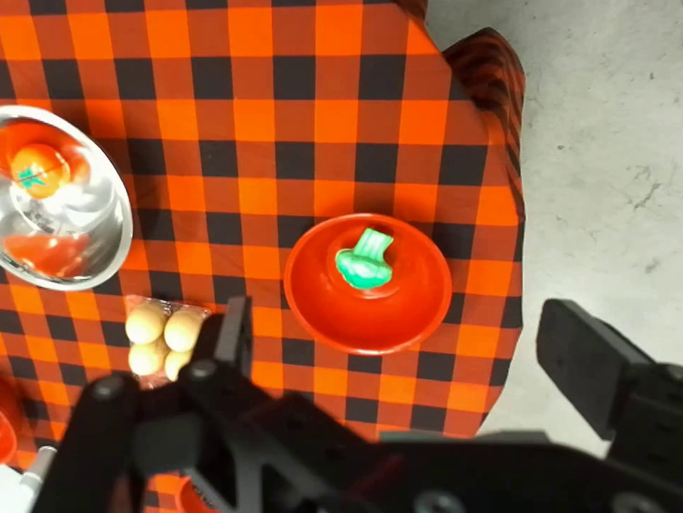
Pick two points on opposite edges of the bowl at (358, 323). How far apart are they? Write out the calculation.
Actual span ~ 16.5 cm
Edges: (283, 284), (452, 284)
Span in pixels = 452 - 283 = 169 px
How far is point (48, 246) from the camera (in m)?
0.561
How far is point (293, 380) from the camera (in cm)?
66.6
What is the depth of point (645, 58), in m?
1.076
